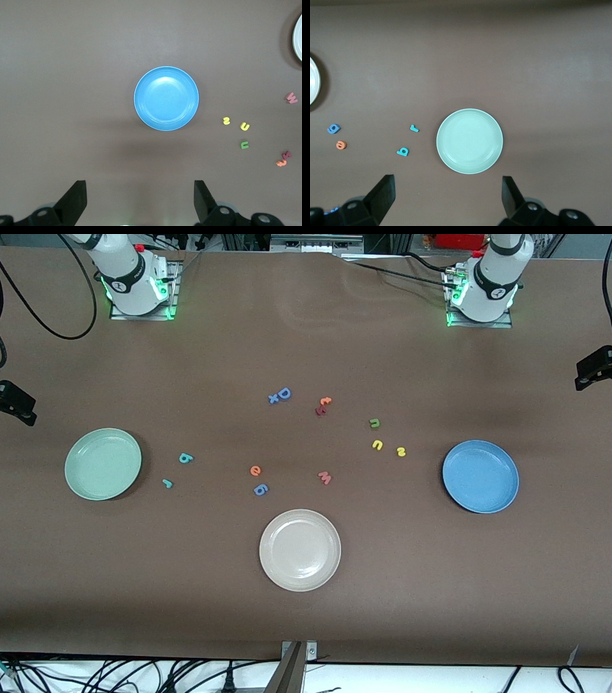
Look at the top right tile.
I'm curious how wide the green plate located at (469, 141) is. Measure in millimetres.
approx. 200 mm
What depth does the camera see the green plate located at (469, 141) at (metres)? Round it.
approx. 0.56 m
